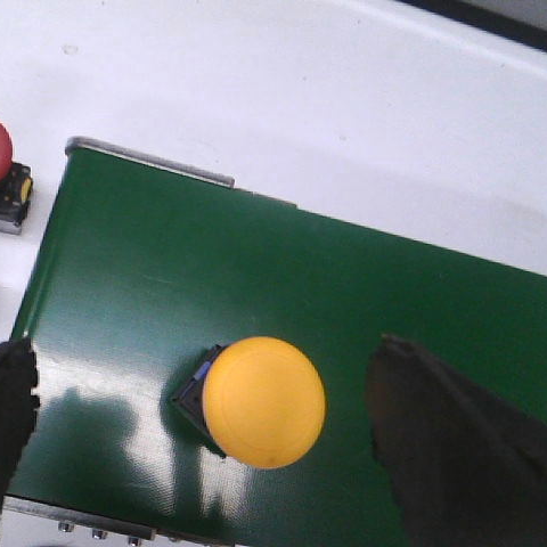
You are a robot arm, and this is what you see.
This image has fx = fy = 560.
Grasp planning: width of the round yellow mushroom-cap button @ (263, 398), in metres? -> 0.04
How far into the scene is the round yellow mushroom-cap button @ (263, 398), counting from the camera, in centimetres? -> 18
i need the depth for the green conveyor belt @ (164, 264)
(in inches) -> 10
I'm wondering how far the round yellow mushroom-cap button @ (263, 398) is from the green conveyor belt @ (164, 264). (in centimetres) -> 9
